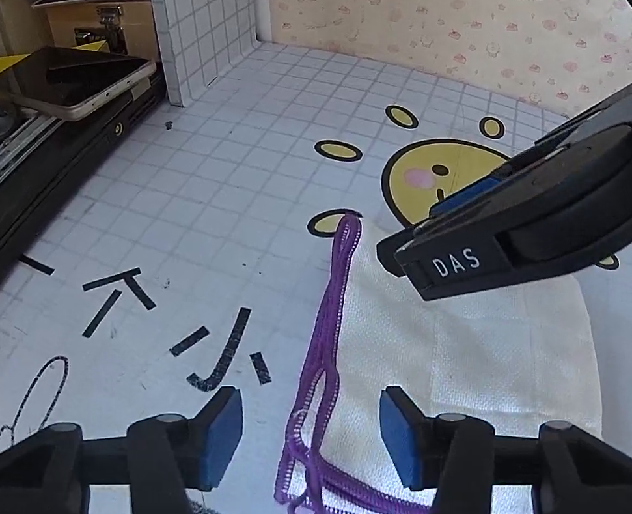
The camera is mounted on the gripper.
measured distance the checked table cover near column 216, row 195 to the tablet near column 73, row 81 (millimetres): 136
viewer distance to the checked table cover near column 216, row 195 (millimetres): 299
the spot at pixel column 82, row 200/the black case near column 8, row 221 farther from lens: spot at pixel column 82, row 200
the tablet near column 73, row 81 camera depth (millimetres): 292
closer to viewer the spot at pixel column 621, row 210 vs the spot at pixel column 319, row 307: spot at pixel column 621, row 210
